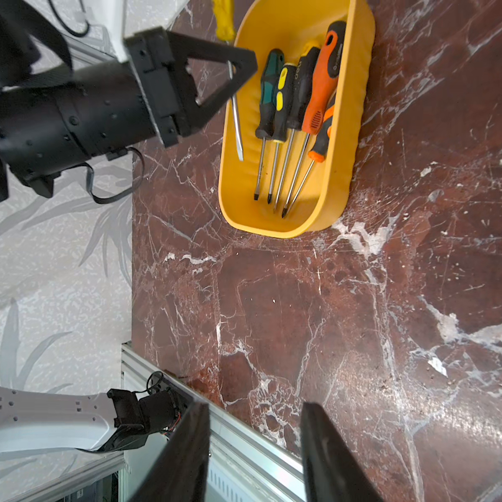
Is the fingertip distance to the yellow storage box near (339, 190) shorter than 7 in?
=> no
